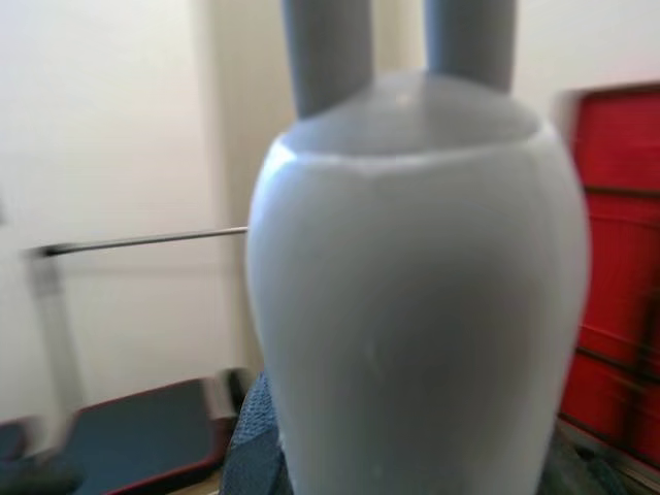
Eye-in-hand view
What's the depth to the surface at (437, 99)? From where the picture was taken, the surface at (437, 99) is about 8.2 centimetres away.
the camera and the surface at (440, 369) more than 5 centimetres apart? (yes/no) yes
Is the surface at (336, 387) less than 10 centimetres from the camera? (yes/no) yes
what depth is the surface at (501, 186) at The camera sees the surface at (501, 186) at a depth of 7.2 centimetres.
Give me the range from the camera to the surface at (421, 273). Looking through the camera, the surface at (421, 273) is about 6.8 centimetres away.
